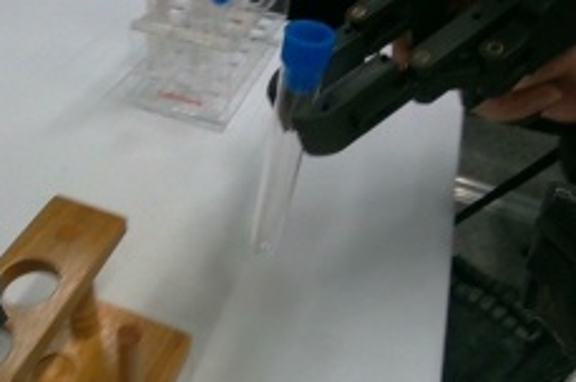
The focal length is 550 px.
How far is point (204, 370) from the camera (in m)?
0.28
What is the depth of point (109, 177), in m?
0.38
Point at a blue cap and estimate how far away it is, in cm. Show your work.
Location: (308, 36)
Edges: (309, 21), (309, 91)
Size in pixels = 91 - 21 = 70 px
Physical size ≈ 2.4 cm
Depth = focal length · physical size / size in pixels = 550 · 2.4 / 70 = 18.9 cm
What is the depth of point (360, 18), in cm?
20.5
